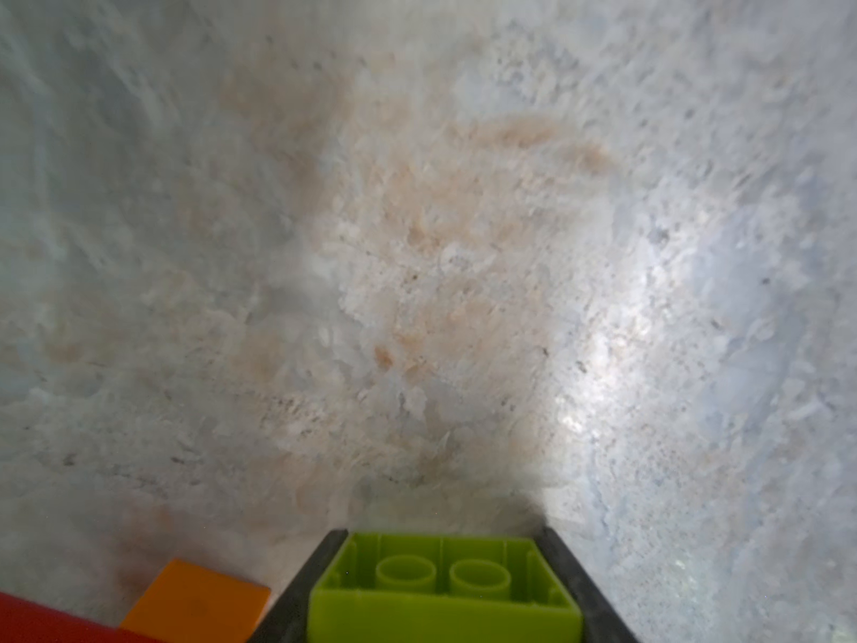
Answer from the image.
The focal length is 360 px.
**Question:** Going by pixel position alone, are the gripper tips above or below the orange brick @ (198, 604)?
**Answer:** above

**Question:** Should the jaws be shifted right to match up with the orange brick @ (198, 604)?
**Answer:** no

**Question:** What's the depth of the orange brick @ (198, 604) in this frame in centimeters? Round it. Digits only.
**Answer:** 10

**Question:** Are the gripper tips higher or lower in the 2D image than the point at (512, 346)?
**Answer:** lower

